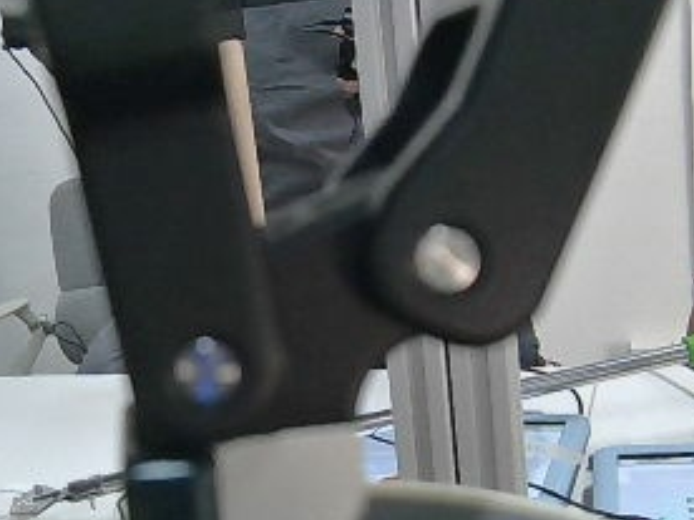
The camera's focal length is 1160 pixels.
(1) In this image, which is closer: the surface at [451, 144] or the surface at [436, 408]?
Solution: In the comparison between the surface at [451, 144] and the surface at [436, 408], the closer to the camera is the surface at [451, 144].
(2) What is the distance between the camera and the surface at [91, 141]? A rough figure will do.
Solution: From the viewpoint of this photo, the surface at [91, 141] is 85 millimeters away.
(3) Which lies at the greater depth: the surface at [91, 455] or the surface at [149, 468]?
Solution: Checking the surface at [91, 455] against the surface at [149, 468], the farther from the camera turns out to be the surface at [91, 455].
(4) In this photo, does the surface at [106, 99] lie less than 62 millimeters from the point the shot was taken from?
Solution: nope
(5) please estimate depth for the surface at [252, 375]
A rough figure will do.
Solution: The camera is separated from the surface at [252, 375] by 91 millimeters.
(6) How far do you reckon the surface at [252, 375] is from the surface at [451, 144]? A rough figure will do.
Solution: The surface at [252, 375] and the surface at [451, 144] sit about 24 millimeters from each other.
